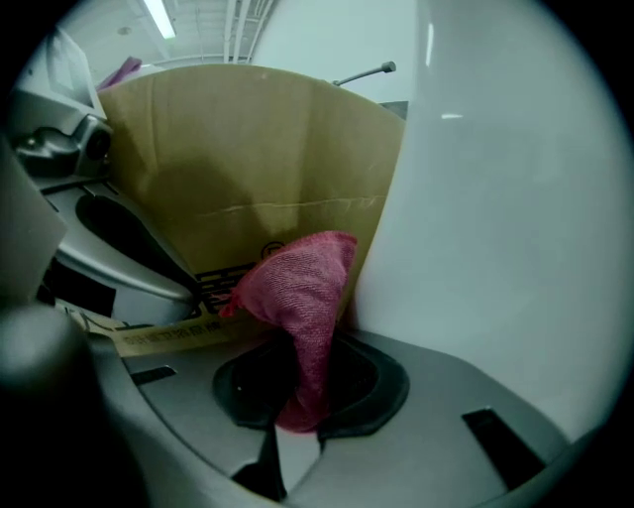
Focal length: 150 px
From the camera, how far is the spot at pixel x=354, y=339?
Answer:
About 77mm
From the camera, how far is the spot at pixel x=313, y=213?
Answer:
About 177mm
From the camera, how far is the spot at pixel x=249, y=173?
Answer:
About 120mm
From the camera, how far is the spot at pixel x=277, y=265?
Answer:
About 100mm
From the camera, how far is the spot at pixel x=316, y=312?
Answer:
About 86mm
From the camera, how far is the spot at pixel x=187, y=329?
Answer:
About 169mm
